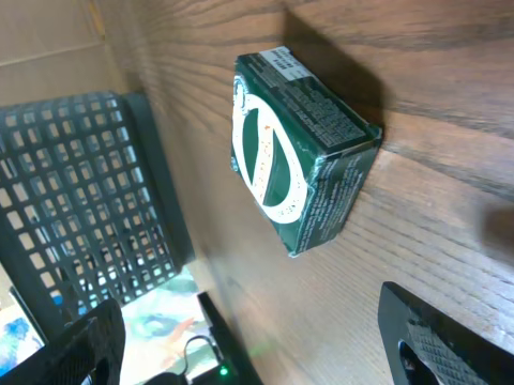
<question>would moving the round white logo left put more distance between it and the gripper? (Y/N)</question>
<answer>N</answer>
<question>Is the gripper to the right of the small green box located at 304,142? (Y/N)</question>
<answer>N</answer>
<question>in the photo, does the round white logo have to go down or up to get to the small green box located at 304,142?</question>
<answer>up</answer>
